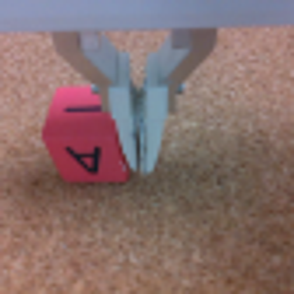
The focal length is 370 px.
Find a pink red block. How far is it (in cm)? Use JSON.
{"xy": [82, 141], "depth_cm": 15.7}
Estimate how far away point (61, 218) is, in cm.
17.7
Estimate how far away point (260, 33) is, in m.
0.269
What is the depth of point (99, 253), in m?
0.165
